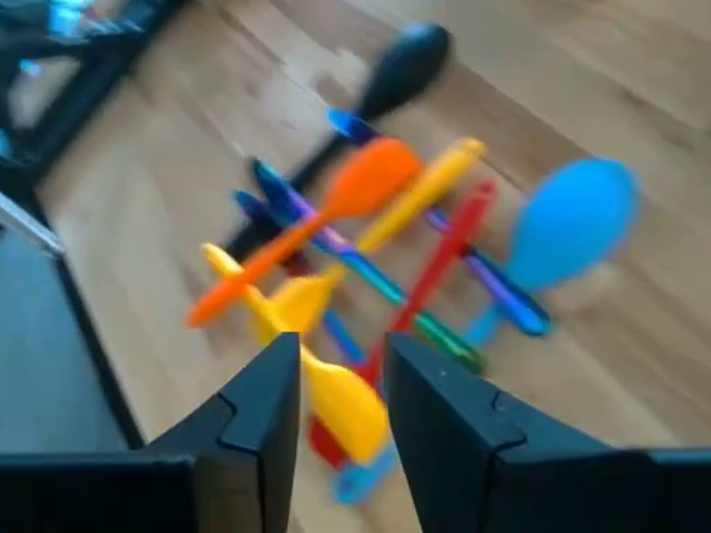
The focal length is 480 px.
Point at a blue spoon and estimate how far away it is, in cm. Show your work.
Location: (578, 215)
Endpoints: (512, 281), (626, 168)
Size in the image = sqrt((626 - 512)**2 + (281 - 168)**2) = 161 px
Actual size ~ 9.4 cm
Depth = focal length * actual size / size in the image = 480 * 9.4 / 161 = 28.0 cm
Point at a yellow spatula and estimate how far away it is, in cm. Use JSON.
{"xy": [344, 399], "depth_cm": 30.6}
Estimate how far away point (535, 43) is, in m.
0.331
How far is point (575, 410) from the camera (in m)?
0.273
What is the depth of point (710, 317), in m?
0.252
